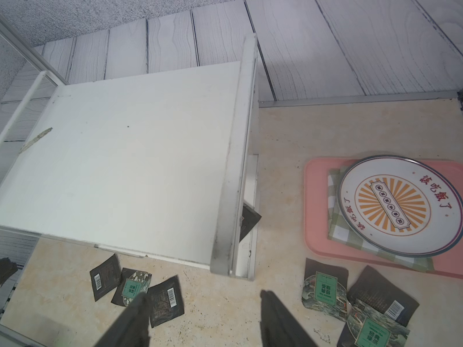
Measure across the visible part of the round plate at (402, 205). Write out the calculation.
Actual span ≈ 19.4 cm
Edge pixels: (383, 249), (420, 162)
Span in the image = √((420 - 383)² + (249 - 162)²) = 95 px
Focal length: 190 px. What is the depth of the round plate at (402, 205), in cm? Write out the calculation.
Depth = focal length × actual span / span in the image = 190 × 19.4 / 95 = 38.8 cm
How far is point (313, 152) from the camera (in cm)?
49.2
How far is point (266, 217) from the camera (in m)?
0.46
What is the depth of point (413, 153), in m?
0.43
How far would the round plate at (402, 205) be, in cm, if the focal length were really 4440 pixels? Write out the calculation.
Depth = focal length × actual span / span in the image = 4440 × 19.4 / 95 = 906.7 cm
